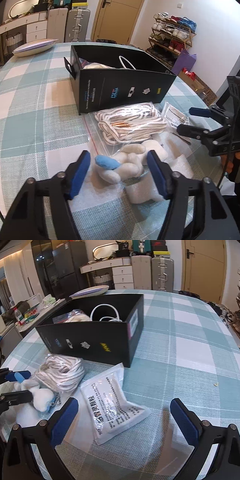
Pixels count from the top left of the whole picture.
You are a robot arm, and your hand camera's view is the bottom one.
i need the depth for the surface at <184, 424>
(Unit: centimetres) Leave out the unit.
6.9
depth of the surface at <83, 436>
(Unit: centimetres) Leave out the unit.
10.5
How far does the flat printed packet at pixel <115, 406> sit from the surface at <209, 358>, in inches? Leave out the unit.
7.0
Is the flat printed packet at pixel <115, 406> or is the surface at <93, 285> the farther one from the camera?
surface at <93, 285>
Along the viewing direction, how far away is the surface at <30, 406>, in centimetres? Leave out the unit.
12.0
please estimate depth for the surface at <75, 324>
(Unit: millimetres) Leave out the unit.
135
